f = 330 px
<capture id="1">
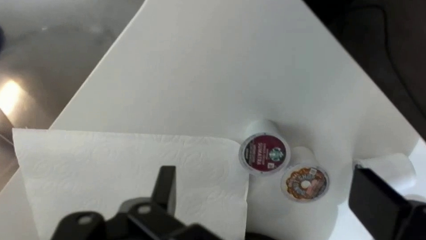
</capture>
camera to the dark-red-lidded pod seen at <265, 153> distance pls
Approximately 314 millimeters.
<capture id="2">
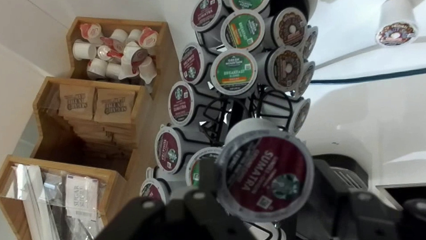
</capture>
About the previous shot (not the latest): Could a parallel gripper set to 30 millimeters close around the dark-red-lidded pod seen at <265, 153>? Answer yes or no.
No
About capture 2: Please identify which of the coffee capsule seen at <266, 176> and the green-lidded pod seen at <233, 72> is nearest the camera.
It's the coffee capsule.
